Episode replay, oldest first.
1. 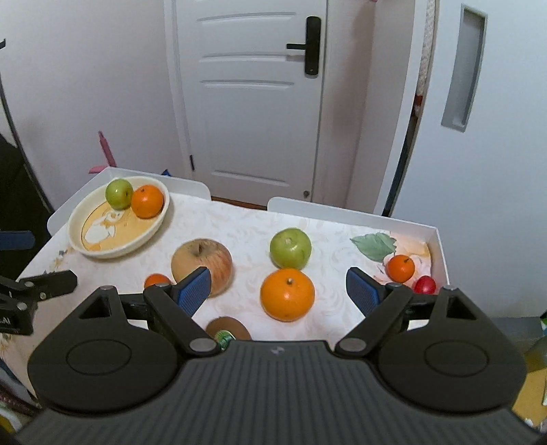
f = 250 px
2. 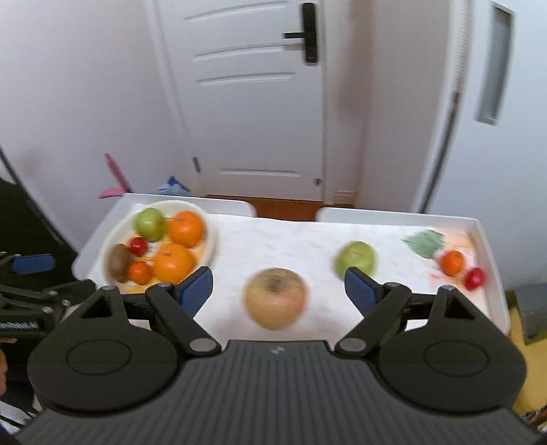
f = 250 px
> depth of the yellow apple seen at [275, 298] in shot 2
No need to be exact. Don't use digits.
two hundred fifty-three millimetres
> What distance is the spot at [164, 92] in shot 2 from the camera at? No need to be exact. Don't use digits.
one thousand one hundred fifty-one millimetres
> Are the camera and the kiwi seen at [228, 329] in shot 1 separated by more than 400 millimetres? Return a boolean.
false
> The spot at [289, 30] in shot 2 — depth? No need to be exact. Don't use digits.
eight hundred seventy-one millimetres
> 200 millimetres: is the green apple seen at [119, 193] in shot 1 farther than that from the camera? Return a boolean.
true
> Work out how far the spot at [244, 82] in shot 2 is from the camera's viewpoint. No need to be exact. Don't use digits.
one thousand eighty-two millimetres
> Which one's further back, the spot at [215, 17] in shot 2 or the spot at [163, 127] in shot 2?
the spot at [163, 127] in shot 2
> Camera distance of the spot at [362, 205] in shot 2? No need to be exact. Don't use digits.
one thousand one hundred fifty-eight millimetres
